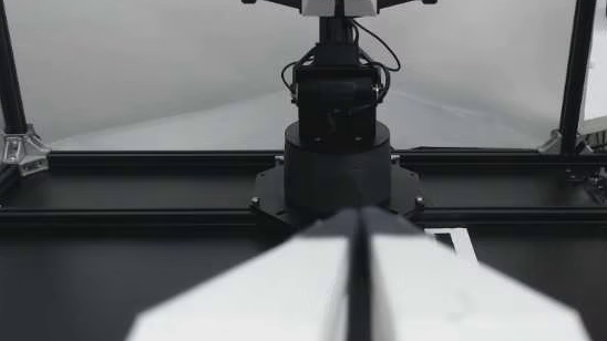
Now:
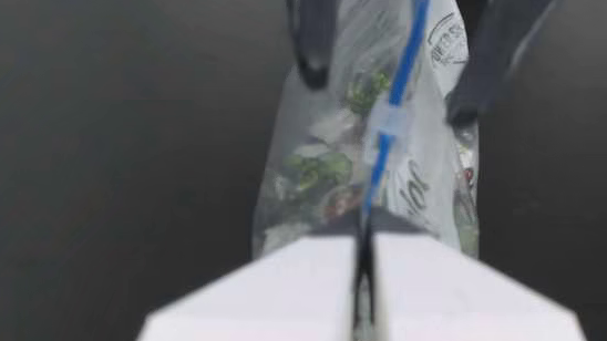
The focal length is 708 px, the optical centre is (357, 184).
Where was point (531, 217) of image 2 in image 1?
out of view
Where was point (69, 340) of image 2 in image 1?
out of view
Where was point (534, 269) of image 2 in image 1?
out of view
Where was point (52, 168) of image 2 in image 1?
out of view
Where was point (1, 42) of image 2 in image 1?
out of view
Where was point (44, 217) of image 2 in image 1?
out of view
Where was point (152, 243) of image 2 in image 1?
out of view
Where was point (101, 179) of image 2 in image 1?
out of view
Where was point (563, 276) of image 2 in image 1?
out of view
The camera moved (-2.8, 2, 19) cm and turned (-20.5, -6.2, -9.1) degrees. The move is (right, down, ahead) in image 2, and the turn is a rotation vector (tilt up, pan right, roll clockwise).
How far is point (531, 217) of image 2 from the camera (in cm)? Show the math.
Match in image 1: out of view, so can't triangulate
Depth ≈ 29.7 cm
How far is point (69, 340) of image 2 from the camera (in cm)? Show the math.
Match in image 1: out of view, so can't triangulate
Depth ≈ 25.0 cm
